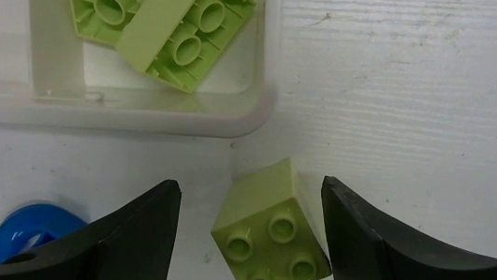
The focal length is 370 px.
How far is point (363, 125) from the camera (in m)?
0.17
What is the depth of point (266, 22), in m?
0.11
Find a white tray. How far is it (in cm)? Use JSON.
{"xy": [29, 74], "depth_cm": 13.4}
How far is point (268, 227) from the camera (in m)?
0.12
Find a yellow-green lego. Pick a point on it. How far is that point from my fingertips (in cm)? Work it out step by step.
Where the fingertips would meet: at (249, 186), depth ≈ 14.9 cm
Yellow-green lego: at (266, 241), depth ≈ 12.3 cm
Ahead = object depth - fingertip depth = 12.3 - 14.9 = -2.6 cm
Right of the fingertips ≈ 0.6 cm
Down from the fingertips ≈ 1.5 cm
Total distance = √(ahead² + right² + down²) = √((-2.6)² + 0.6² + 1.5²) = 3.1 cm
